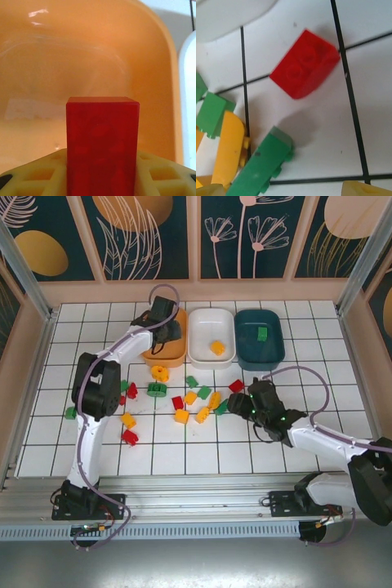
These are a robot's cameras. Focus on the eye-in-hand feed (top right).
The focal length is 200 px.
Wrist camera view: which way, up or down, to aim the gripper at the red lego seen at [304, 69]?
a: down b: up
b
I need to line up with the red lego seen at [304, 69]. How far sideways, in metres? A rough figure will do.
right 0.02 metres
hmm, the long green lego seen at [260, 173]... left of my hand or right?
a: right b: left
b
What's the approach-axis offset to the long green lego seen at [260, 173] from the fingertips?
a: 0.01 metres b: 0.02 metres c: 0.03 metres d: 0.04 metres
d
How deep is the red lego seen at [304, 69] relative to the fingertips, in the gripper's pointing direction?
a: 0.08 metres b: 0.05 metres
a
